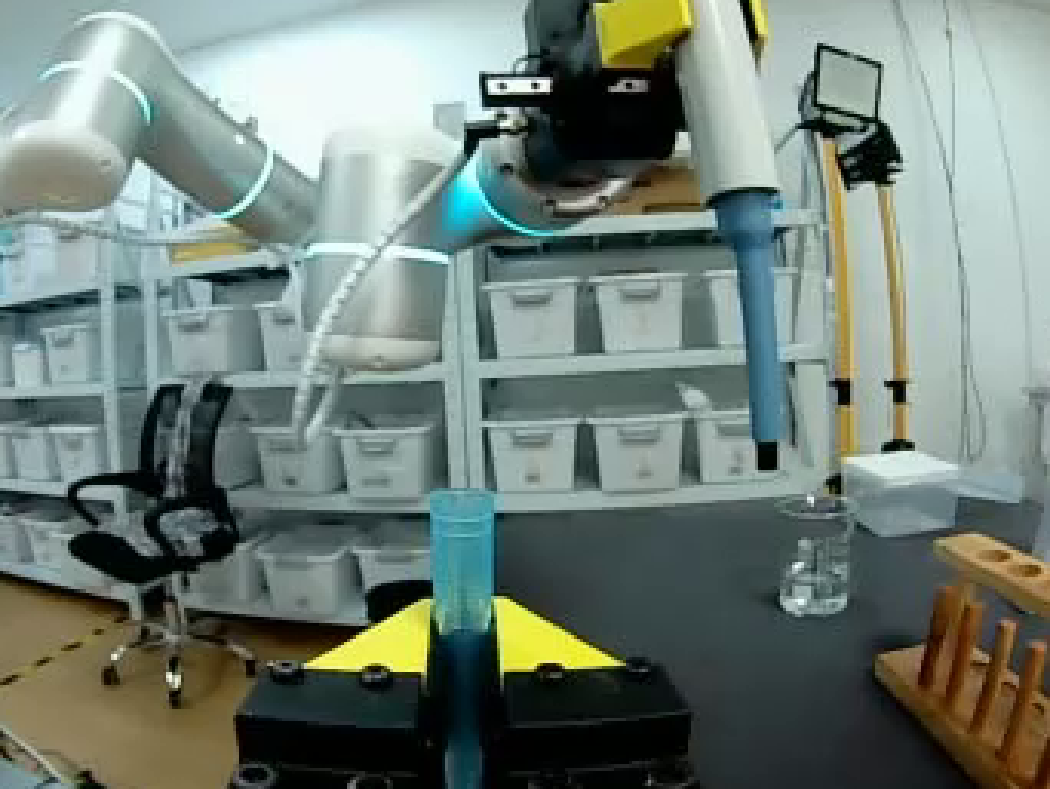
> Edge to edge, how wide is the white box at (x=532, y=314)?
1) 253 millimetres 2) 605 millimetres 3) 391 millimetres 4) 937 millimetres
1
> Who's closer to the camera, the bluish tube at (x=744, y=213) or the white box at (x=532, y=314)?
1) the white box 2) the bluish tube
2
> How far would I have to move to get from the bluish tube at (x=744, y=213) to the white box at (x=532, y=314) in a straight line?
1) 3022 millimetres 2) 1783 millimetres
2
